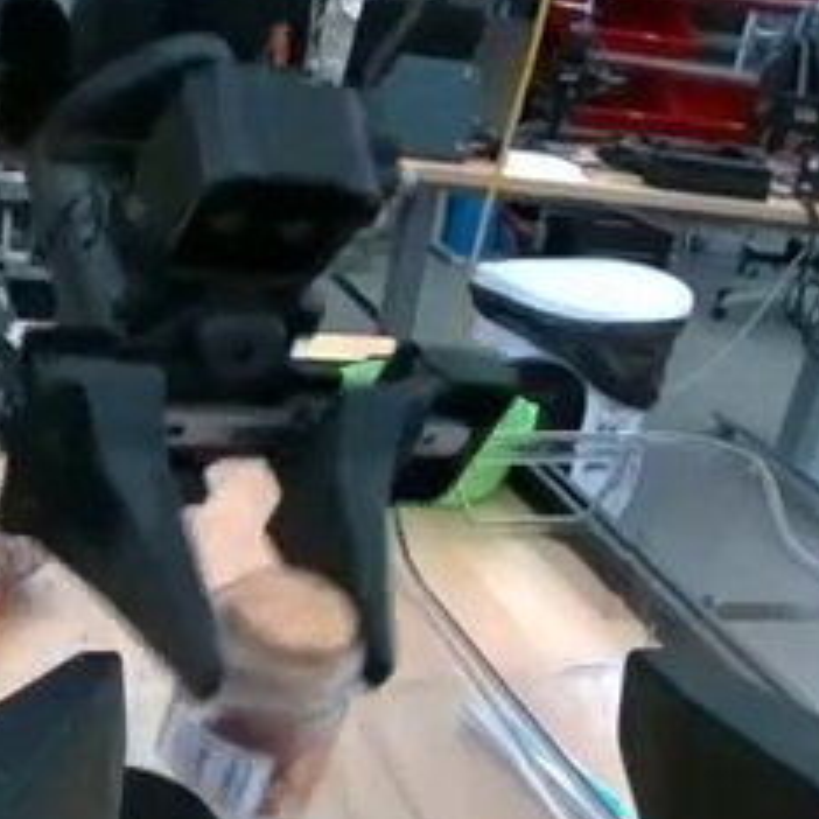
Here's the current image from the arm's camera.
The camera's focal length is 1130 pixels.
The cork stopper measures 32 millimetres across.
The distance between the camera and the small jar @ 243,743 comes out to 246 millimetres.
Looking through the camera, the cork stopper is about 252 millimetres away.
